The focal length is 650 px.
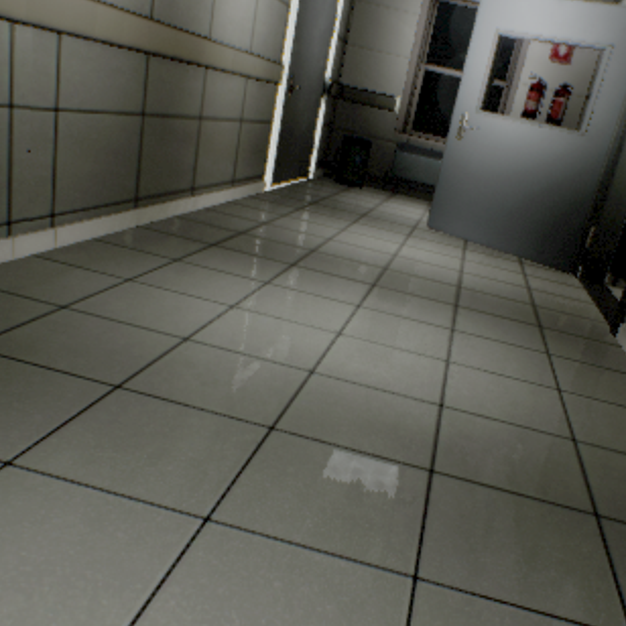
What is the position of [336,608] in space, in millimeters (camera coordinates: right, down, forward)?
(53, 612, 1303)

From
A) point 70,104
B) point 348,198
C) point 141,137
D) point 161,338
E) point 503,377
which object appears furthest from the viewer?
point 348,198

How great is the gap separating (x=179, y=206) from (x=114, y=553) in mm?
3534

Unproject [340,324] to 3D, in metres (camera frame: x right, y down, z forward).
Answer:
(0.14, 0.06, 3.05)

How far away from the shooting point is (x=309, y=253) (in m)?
4.33

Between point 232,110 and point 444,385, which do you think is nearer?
point 444,385

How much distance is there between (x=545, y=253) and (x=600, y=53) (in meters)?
3.51

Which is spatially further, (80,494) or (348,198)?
(348,198)

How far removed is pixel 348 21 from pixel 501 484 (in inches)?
294

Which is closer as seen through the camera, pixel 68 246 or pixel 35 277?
pixel 35 277

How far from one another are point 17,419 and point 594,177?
469 centimetres

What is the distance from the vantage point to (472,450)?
207 cm

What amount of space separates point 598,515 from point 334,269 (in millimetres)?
2493

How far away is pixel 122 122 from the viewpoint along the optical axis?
12.3 feet

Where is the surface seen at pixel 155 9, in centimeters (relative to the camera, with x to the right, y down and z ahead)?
(-84, -165, 380)

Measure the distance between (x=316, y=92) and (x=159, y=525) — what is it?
21.7 feet

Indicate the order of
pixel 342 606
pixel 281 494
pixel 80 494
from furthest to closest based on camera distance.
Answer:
pixel 281 494, pixel 80 494, pixel 342 606

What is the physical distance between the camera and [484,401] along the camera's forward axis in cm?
247

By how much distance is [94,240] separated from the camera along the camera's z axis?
3633mm

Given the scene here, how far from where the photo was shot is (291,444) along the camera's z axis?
75.4 inches

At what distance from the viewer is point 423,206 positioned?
25.9 feet

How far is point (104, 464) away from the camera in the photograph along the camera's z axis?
1.67m

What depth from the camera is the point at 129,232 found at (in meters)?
3.94
